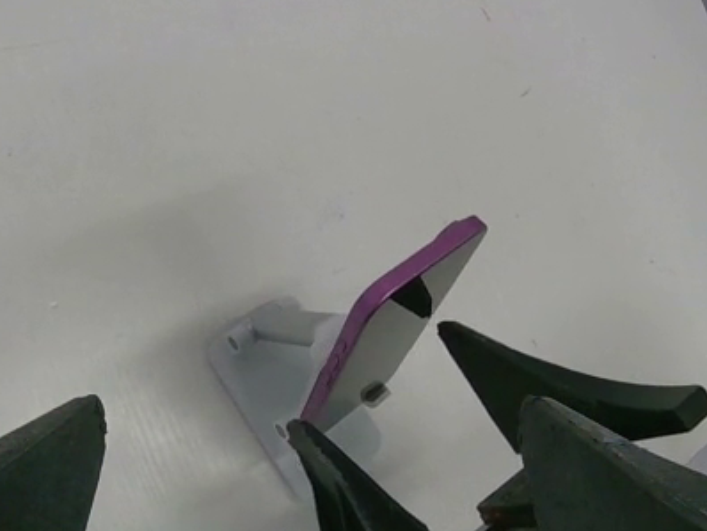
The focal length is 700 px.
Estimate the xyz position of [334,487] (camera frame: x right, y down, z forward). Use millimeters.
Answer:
(-7, 88, 270)

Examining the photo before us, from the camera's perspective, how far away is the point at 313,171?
451mm

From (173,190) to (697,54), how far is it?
1.791 feet

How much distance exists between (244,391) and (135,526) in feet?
0.30

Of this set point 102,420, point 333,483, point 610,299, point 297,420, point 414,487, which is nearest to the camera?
point 102,420

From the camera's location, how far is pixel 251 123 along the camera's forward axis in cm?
43.8

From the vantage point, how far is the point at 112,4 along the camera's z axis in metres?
0.41

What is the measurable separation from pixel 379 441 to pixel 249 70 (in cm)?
24.5

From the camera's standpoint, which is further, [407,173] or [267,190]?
[407,173]

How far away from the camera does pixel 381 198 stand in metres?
0.47

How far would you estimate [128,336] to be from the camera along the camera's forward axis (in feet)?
1.20

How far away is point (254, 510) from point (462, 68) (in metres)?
0.35

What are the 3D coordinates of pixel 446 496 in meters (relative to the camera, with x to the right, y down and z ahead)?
(0.060, 0.148, 0.438)

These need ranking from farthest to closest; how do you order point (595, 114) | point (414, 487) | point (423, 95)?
point (595, 114), point (423, 95), point (414, 487)

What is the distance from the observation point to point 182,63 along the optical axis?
1.394 feet

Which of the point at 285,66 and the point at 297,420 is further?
the point at 285,66

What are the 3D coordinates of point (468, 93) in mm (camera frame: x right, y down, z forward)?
(84, -127, 536)

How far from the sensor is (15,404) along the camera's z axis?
0.33m

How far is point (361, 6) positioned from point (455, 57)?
0.270 feet

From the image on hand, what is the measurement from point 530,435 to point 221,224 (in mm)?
298

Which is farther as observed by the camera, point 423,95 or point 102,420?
point 423,95

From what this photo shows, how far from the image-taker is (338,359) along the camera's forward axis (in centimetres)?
26.8

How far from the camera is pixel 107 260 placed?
37.2 cm
